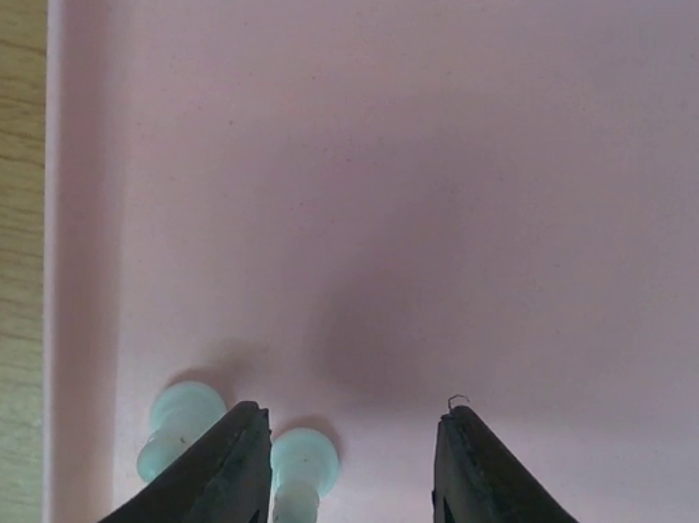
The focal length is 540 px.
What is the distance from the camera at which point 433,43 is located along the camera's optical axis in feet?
0.347

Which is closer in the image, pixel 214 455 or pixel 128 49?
pixel 214 455

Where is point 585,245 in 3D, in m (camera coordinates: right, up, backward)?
(0.050, 0.003, -0.113)

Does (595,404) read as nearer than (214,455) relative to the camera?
No

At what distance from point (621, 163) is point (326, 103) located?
0.062 m

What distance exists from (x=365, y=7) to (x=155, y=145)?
5.0cm

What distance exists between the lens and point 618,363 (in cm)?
11.7

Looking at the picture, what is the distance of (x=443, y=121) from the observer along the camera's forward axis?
0.108 meters

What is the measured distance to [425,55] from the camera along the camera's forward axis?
0.106 metres

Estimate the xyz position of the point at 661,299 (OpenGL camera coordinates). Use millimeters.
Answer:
(67, -8, -115)

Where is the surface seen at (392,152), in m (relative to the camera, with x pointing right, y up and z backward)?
(0.009, 0.022, -0.109)

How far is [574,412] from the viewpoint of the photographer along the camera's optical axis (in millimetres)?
118

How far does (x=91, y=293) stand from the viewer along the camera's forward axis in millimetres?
110

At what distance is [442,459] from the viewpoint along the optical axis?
3.63 inches

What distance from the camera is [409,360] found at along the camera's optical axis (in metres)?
0.116

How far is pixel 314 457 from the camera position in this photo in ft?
0.387

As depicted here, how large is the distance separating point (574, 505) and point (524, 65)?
0.098 meters

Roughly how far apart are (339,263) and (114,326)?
49 millimetres

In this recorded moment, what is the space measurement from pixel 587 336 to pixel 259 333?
70 millimetres

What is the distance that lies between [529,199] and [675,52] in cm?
4.2
